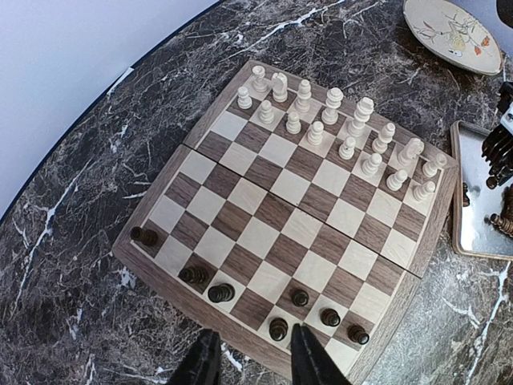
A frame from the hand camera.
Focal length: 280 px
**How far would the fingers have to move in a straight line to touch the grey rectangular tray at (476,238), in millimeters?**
About 304 mm

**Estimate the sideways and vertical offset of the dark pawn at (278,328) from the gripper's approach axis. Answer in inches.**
0.9 in right, 4.3 in down

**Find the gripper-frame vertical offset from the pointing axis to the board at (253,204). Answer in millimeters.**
31 mm down

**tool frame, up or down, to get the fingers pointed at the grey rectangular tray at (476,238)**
Down

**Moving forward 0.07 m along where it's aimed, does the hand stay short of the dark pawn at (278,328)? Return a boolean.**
True

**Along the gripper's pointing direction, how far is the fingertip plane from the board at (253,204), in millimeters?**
About 175 mm

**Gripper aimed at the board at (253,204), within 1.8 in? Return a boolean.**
True

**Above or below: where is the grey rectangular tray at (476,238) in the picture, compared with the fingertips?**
Above

